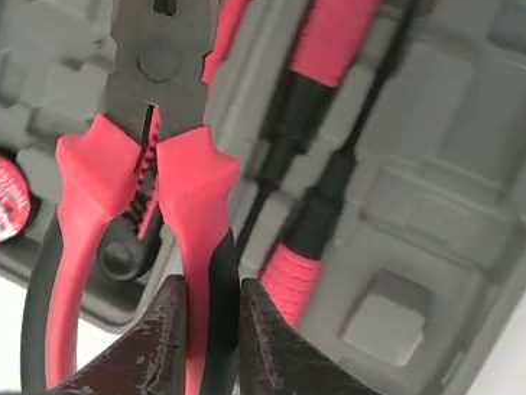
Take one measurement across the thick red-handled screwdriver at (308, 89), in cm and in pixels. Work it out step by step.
True size ≈ 2.1 cm
Endpoints: (281, 77), (332, 99)
Size in pixels = √((332 - 281)² + (99 - 77)²) = 56 px
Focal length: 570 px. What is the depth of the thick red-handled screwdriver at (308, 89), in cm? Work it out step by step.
Depth = focal length · true size / size in pixels = 570 · 2.1 / 56 = 21.4 cm
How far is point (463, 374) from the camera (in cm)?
21.7
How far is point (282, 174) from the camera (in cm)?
22.6
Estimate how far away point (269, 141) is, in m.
0.226
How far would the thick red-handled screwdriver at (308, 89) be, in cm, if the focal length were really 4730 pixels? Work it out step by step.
Depth = focal length · true size / size in pixels = 4730 · 2.1 / 56 = 177.4 cm
